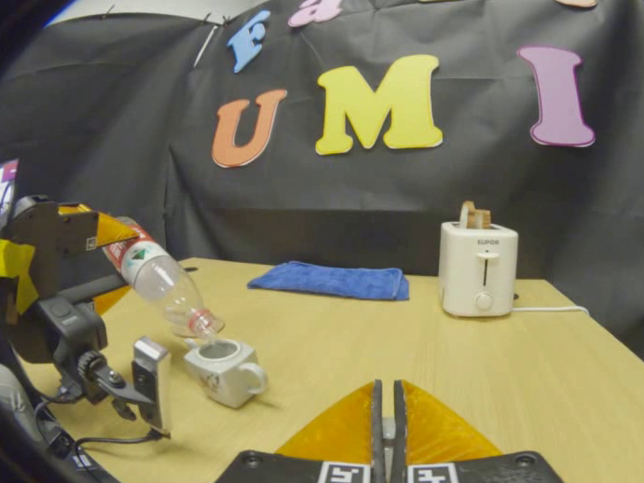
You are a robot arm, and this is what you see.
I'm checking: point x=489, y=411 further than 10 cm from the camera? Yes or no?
Yes
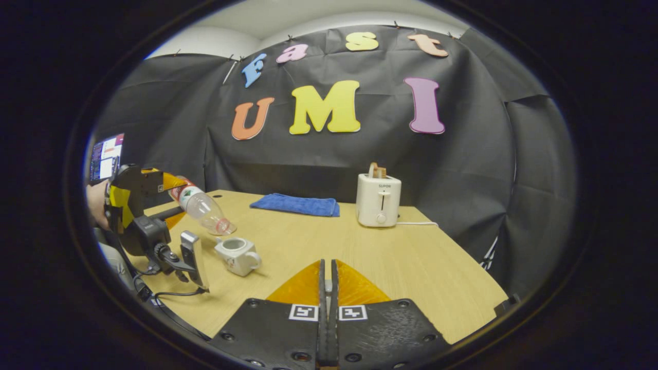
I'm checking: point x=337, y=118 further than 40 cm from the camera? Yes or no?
Yes
